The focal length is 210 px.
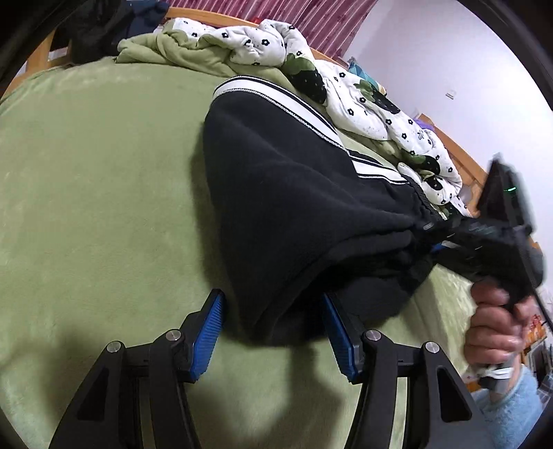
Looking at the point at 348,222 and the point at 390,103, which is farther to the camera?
the point at 390,103

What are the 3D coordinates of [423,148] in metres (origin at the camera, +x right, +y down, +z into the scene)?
(0.623, -0.379, 0.656)

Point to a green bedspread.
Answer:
(86, 193)

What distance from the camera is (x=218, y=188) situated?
137mm

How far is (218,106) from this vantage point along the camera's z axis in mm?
180

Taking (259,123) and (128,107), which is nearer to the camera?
(259,123)

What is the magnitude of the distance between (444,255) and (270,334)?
0.687ft

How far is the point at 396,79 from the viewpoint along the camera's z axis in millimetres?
1308

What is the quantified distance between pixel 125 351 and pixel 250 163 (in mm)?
122

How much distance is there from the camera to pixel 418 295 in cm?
21.7

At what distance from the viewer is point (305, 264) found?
0.303 ft

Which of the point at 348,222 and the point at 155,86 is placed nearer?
the point at 348,222

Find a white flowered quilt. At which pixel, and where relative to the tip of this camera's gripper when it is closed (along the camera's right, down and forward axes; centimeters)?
[363, 86], offset (35.8, -64.3, 49.4)

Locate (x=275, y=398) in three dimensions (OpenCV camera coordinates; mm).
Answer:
(1, 83, 90)

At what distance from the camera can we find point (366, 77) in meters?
0.77

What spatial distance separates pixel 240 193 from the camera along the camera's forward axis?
12.3 centimetres

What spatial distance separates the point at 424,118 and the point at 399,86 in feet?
1.76

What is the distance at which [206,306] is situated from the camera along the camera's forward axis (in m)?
0.10
